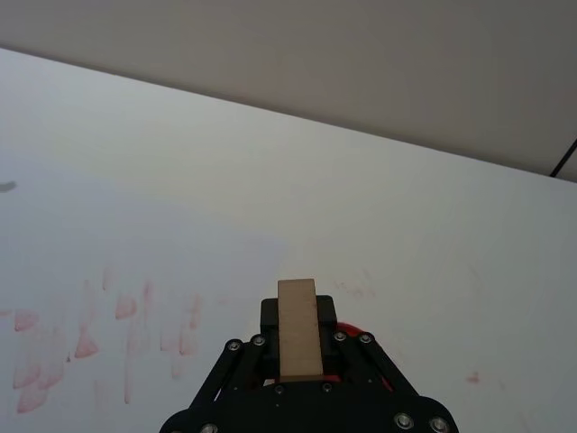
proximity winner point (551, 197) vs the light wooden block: The light wooden block.
